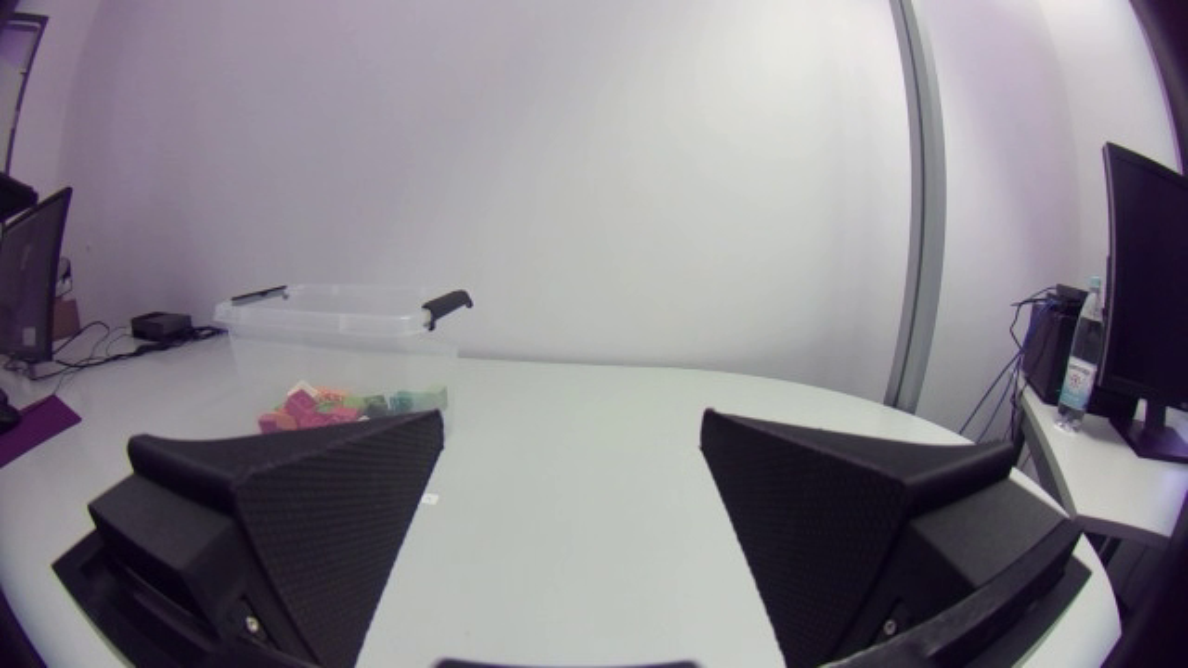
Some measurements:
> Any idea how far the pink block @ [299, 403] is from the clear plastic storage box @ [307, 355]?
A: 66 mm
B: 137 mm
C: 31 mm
A
